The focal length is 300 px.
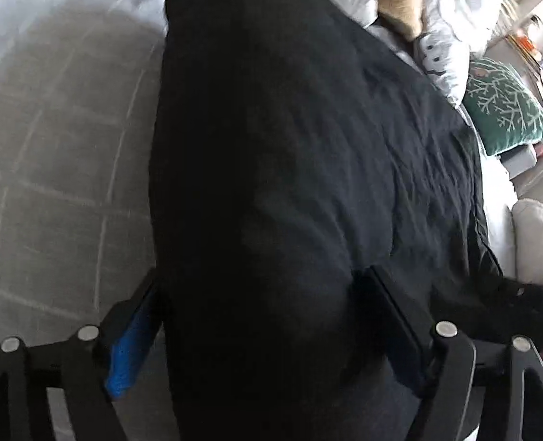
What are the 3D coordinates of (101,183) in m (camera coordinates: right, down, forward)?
(-0.093, -0.019, 0.142)

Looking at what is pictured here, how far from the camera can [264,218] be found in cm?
9.7

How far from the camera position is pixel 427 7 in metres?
0.457

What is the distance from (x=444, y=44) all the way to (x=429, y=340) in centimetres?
73.3

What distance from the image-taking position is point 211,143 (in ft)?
0.362

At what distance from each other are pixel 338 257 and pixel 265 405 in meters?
0.058

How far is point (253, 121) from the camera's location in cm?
11.1

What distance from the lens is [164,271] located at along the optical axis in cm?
10.3

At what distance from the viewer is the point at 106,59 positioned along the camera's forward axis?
6.89 inches

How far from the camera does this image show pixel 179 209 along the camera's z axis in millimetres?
106

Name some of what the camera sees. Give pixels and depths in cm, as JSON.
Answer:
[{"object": "white checked quilt", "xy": [12, 189], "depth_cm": 11.1}, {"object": "black garment", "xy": [302, 160], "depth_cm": 11.1}]

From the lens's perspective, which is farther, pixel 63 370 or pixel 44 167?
pixel 44 167

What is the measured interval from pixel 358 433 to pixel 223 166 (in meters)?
0.104

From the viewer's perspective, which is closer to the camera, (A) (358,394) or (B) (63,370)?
(B) (63,370)

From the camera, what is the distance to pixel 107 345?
65 millimetres

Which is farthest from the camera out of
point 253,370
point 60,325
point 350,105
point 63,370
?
point 350,105

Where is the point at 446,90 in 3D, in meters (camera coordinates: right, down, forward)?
(0.446, -0.317, 0.597)

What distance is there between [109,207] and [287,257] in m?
0.103
